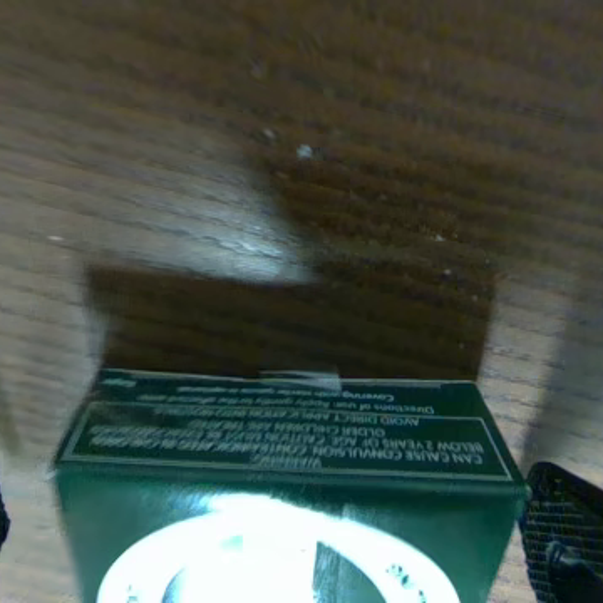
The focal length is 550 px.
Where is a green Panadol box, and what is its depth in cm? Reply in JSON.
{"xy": [297, 488], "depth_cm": 6.9}
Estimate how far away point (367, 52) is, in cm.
6.4
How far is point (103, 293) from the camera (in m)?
0.083
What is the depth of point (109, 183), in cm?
7.4
